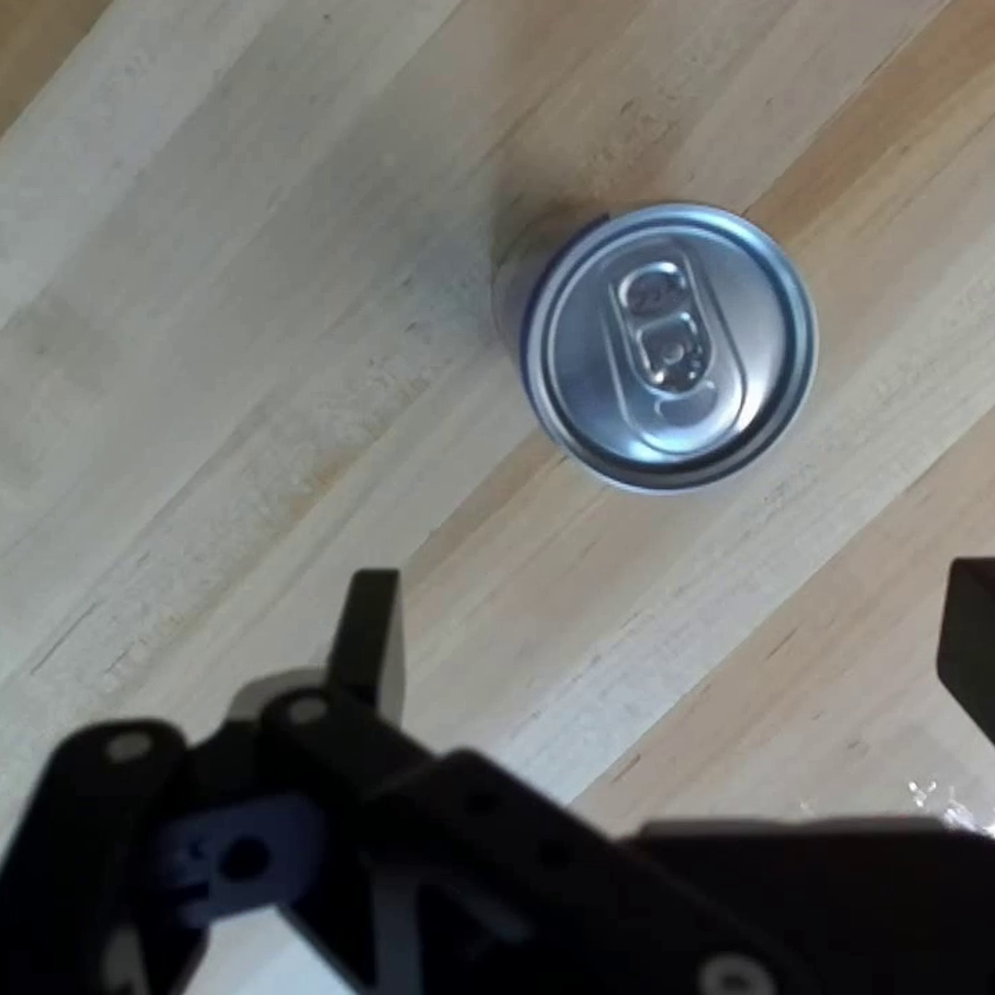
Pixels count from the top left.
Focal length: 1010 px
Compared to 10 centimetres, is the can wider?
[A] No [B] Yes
[A]
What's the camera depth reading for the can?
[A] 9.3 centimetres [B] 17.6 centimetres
[B]
